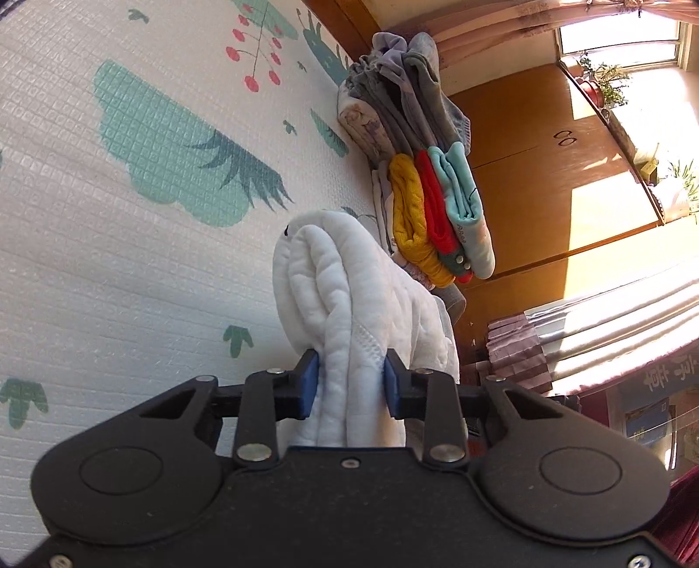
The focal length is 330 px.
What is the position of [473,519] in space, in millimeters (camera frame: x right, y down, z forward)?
(21, 41, 42)

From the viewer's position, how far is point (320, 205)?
36.7 centimetres

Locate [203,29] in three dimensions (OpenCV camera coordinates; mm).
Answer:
(-156, -266, 240)

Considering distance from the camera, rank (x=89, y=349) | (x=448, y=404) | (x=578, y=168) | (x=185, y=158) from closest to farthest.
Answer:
(x=448, y=404), (x=89, y=349), (x=185, y=158), (x=578, y=168)

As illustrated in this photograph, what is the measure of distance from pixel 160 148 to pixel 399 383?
0.679 ft

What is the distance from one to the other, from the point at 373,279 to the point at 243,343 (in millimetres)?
115

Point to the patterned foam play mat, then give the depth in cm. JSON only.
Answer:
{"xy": [131, 245], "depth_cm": 15.1}

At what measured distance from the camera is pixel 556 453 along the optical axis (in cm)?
5.2

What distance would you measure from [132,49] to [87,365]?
22.9cm

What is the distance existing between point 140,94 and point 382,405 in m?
0.249

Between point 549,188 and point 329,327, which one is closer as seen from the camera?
point 329,327

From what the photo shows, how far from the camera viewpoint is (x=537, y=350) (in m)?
0.803

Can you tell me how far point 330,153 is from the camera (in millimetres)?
435

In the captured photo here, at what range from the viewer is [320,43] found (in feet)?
1.894

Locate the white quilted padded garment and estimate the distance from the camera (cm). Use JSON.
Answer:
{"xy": [332, 297], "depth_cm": 14.2}

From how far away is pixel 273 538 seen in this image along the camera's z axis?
0.039 meters

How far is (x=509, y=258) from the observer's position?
1.226m

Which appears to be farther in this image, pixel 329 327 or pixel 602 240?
pixel 602 240

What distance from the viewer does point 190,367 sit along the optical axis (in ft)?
0.548
